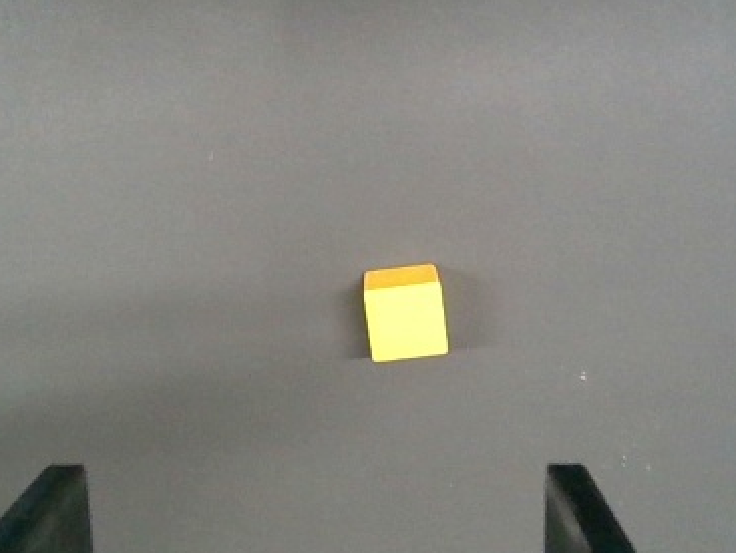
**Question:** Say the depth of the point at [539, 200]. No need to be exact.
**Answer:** 0.54 metres from the camera.

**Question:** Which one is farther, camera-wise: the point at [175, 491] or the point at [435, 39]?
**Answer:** The point at [175, 491], it's more distant.

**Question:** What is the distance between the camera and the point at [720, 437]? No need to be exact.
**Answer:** 0.59 metres, roughly.

